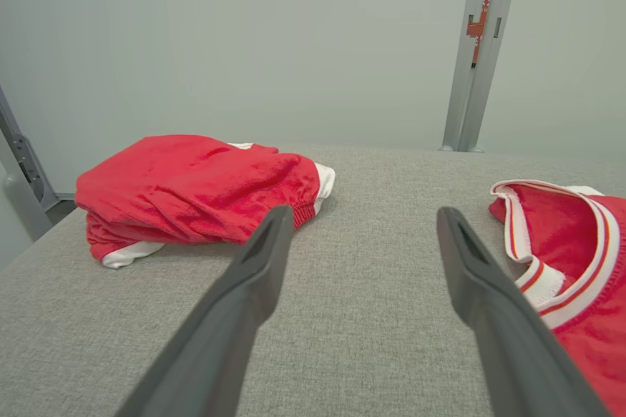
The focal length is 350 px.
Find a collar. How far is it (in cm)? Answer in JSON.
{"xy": [562, 252], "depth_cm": 25.7}
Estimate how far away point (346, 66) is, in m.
0.685
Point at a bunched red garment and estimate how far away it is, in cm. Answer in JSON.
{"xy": [196, 192], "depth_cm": 25.9}
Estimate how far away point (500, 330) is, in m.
0.068
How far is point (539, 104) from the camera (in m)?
0.711
